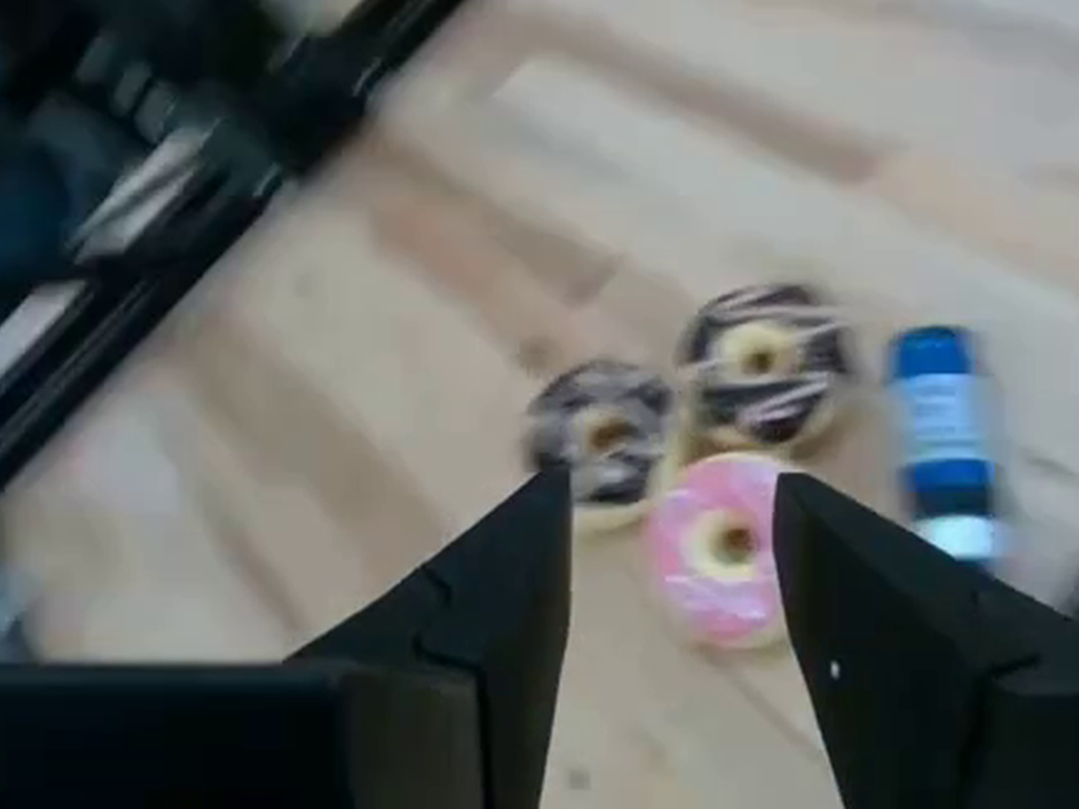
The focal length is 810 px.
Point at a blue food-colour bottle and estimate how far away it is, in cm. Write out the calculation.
Location: (936, 387)
Edge pixels: (900, 455), (988, 441)
Size in pixels = √((988 − 900)² + (455 − 441)²) = 89 px
Actual size ≈ 3.3 cm
Depth = focal length × actual size ÷ size in pixels = 810 × 3.3 ÷ 89 = 30.0 cm
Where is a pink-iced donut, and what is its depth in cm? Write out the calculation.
Location: (711, 523)
Edge pixels: (714, 644), (717, 456)
Size in pixels = √((717 − 714)² + (644 − 456)²) = 188 px
Actual size ≈ 7.8 cm
Depth = focal length × actual size ÷ size in pixels = 810 × 7.8 ÷ 188 = 33.6 cm
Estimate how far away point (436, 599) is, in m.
0.069
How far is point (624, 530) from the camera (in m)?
0.384
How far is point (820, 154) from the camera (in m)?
0.442
